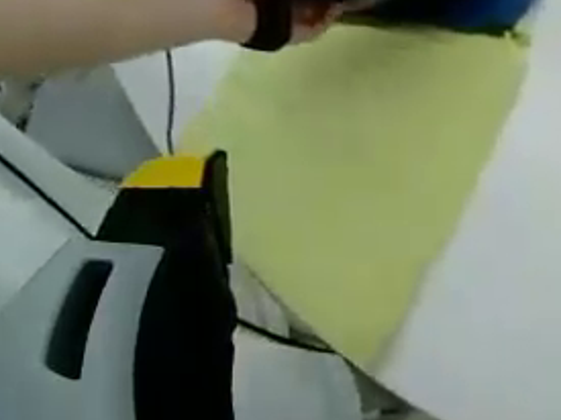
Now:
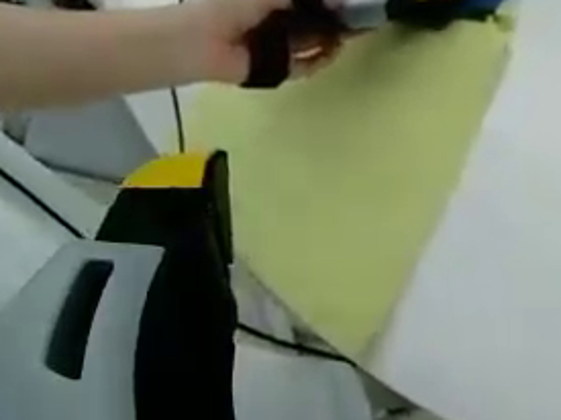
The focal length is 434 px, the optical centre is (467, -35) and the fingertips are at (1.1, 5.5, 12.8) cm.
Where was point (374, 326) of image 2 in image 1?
[384, 334]
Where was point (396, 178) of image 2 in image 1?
[410, 185]
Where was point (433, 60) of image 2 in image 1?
[451, 69]
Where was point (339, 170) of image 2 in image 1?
[350, 173]
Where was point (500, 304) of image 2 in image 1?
[512, 313]
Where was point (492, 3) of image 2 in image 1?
[510, 18]
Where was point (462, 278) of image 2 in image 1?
[474, 287]
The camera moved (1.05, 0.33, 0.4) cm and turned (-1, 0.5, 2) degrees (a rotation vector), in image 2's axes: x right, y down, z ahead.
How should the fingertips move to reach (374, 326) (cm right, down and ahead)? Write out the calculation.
In image 1: (384, 334)
Lens distortion: too large to triangulate
Depth by eye ≈ 17.1 cm
Right of the camera ≈ -5.1 cm
Down from the camera ≈ 19.8 cm
From the fingertips = (right, down, depth) - fingertips = (-5.1, 19.8, 17.1) - (1.1, 5.5, 12.8) = (-6.2, 14.3, 4.3) cm
Would the fingertips close on that exact spot? no
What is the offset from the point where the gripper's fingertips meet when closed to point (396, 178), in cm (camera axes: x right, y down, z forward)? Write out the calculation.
In image 1: (410, 185)
Lens distortion: too large to triangulate
Depth by eye ≈ 24.3 cm
Right of the camera ≈ -4.4 cm
Down from the camera ≈ 13.2 cm
From the fingertips = (right, down, depth) - fingertips = (-4.4, 13.2, 24.3) - (1.1, 5.5, 12.8) = (-5.5, 7.7, 11.5) cm
Would the fingertips close on that exact spot? no
